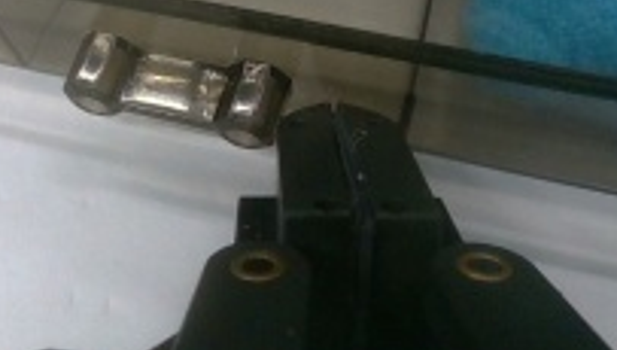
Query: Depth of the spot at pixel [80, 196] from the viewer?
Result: 11.6 centimetres.
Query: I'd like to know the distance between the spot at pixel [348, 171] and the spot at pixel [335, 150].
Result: 0.6 centimetres.
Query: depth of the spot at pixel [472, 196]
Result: 10.0 centimetres.
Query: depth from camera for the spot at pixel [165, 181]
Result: 11.7 centimetres.
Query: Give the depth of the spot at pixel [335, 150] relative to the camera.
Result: 8.6 centimetres.
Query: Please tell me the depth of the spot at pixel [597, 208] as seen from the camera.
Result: 11.1 centimetres.
